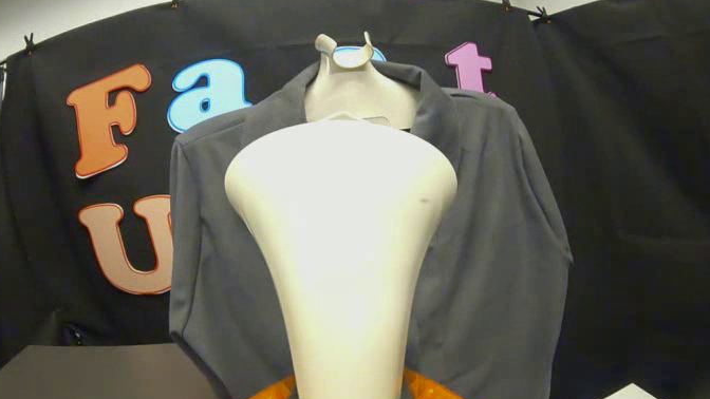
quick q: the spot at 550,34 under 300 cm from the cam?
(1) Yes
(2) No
(1) Yes
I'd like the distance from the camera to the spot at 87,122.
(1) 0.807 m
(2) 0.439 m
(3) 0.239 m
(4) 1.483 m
(1) 0.807 m
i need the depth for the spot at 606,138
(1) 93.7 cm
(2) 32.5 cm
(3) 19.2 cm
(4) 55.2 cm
(1) 93.7 cm
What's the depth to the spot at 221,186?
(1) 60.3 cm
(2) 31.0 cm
(2) 31.0 cm
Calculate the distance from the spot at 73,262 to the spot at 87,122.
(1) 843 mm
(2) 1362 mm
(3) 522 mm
(3) 522 mm
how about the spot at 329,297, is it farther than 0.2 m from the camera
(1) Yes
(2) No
(2) No
